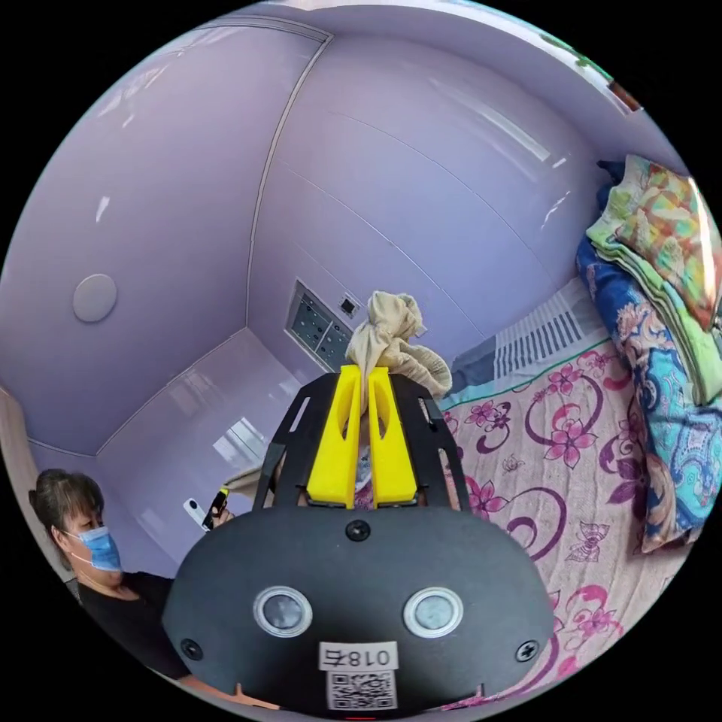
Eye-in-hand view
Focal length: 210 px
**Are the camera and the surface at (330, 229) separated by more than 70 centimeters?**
Yes.

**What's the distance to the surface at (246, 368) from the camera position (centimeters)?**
The camera is 301.2 centimeters from the surface at (246, 368).

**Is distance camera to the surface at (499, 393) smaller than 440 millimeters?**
No.

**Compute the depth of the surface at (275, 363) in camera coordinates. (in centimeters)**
Depth: 323.0 centimeters.

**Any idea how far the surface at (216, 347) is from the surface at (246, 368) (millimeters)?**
The distance is about 652 millimeters.

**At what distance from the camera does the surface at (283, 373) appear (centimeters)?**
321.9 centimeters from the camera.

